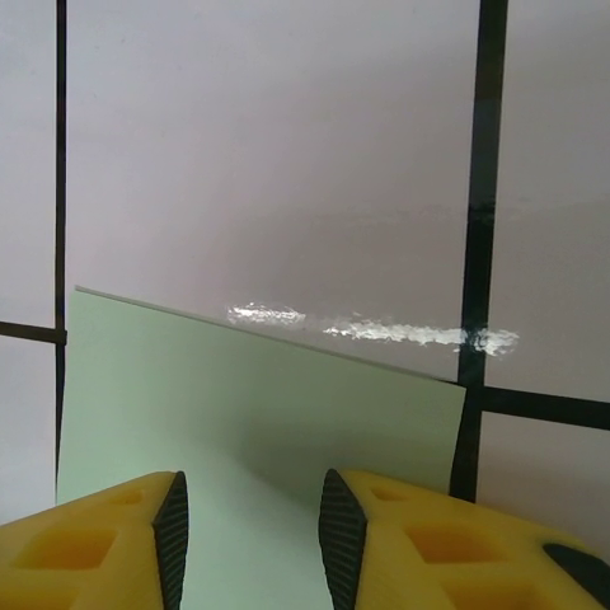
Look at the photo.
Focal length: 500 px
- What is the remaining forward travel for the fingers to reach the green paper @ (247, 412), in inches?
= 0.6
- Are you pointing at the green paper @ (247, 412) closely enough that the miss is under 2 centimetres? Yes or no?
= Yes.
